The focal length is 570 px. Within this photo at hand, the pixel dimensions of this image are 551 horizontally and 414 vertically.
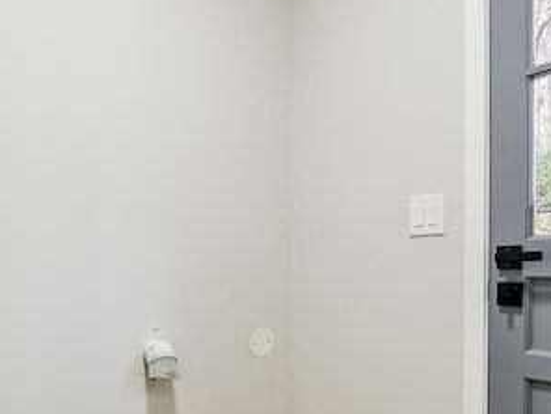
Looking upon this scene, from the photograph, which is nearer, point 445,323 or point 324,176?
point 445,323

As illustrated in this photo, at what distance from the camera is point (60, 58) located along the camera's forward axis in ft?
5.89

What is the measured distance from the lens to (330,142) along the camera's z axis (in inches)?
85.4

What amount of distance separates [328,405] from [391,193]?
797 millimetres

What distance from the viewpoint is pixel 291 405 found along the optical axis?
2.24 metres

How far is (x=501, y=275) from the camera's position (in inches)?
65.4

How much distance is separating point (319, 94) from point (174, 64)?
55cm

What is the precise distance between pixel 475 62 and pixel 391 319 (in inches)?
31.0

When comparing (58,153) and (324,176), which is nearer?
(58,153)

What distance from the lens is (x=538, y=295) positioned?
1.60 meters

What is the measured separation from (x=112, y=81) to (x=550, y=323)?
1.46 metres

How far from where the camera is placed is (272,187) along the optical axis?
89.1 inches

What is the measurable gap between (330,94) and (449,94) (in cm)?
49

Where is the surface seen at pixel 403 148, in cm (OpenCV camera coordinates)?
(38, -17, 193)

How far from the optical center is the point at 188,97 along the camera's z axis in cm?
207

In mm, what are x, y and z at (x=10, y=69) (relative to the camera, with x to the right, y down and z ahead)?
(-811, -419, 1694)

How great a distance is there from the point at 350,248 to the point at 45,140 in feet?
3.57

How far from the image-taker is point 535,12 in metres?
1.68

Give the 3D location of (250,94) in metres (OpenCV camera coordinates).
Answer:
(-0.11, -0.42, 2.24)

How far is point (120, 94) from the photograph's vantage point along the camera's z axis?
75.2 inches

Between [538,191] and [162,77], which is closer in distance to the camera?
[538,191]
